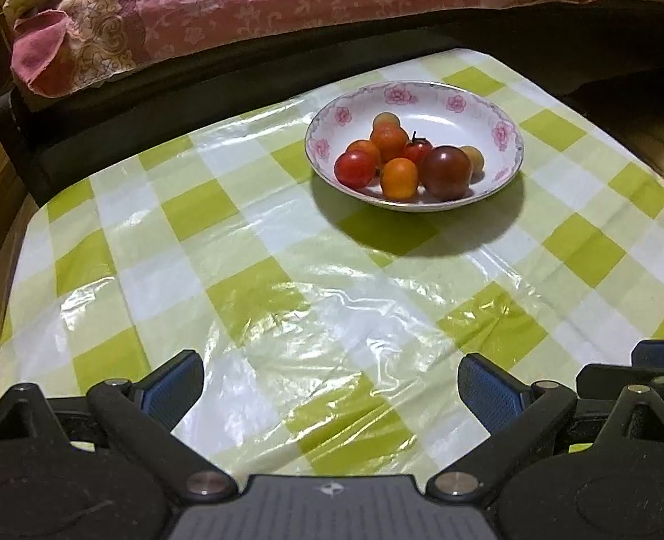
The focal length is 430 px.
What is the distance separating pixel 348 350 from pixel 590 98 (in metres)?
1.068

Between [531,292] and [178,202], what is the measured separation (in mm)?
296

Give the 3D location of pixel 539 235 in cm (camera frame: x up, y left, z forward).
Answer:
(2.6, -16.0, 30.0)

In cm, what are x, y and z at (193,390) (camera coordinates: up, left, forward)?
(-3.8, 4.4, 12.5)

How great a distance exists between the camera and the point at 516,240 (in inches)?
11.81

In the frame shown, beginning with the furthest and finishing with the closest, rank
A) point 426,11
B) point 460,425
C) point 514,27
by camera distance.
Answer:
point 514,27 > point 426,11 > point 460,425

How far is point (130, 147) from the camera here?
0.401m

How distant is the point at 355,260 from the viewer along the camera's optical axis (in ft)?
0.994

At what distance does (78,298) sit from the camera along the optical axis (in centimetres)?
29.1

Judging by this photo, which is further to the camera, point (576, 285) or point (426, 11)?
point (426, 11)

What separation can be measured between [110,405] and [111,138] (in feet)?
1.293

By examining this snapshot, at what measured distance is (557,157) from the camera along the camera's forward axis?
35.2cm

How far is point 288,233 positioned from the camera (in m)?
0.324

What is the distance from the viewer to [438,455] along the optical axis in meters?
0.210

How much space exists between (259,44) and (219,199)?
19.0 cm

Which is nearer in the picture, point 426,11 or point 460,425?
point 460,425

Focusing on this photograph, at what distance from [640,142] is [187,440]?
1.091 meters

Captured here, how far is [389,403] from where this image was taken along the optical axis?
9.18 inches

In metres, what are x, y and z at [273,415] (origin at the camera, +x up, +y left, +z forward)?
(-0.084, 0.034, 0.232)

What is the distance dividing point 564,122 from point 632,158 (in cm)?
8.4

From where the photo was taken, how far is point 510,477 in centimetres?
6.2

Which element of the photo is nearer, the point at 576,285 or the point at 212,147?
the point at 576,285

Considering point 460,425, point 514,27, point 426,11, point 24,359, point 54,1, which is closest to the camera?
point 460,425
